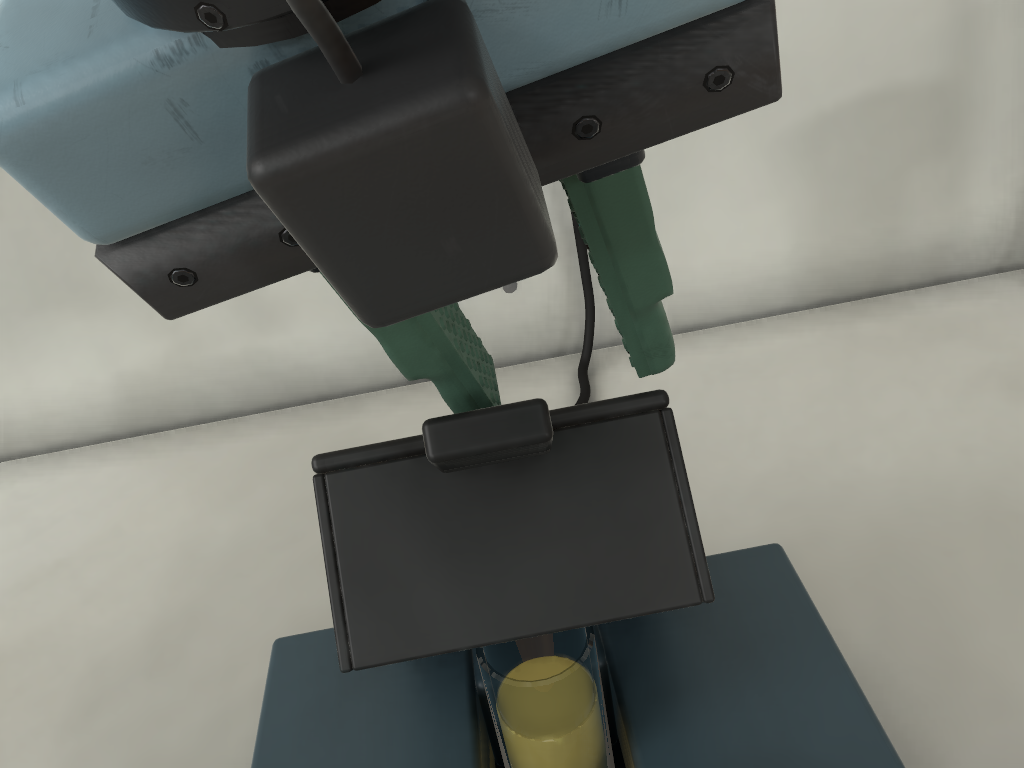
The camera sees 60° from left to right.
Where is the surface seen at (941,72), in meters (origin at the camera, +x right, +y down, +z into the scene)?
(0.246, -0.178, 0.504)

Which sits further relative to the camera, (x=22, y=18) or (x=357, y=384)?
(x=357, y=384)

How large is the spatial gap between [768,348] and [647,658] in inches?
11.91

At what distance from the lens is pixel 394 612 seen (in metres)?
0.21

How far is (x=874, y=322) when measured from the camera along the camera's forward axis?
53.7 cm

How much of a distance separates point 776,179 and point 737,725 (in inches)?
14.45

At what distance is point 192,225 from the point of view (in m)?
0.14

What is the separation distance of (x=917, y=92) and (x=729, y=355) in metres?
0.18

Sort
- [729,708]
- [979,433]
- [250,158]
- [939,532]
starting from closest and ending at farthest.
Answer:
[250,158], [729,708], [939,532], [979,433]

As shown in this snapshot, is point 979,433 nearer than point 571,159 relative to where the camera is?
No

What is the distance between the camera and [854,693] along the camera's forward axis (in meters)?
0.25

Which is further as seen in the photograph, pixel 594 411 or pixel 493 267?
pixel 594 411

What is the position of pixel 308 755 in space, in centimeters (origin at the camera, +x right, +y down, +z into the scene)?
(-6.0, 11.0, 26.0)

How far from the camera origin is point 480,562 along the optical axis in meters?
0.21

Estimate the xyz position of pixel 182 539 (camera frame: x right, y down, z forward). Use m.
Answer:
(-0.172, 0.081, 0.460)

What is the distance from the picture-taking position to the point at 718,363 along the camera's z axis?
525 millimetres

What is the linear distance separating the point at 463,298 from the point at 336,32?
4.2 centimetres

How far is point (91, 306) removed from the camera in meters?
0.52

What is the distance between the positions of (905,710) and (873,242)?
1.084 ft

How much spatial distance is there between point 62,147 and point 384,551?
119 mm

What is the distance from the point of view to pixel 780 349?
52.8 cm

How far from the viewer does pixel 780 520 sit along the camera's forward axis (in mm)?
401

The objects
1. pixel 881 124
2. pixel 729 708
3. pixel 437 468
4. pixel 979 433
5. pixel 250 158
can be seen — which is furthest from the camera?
pixel 881 124
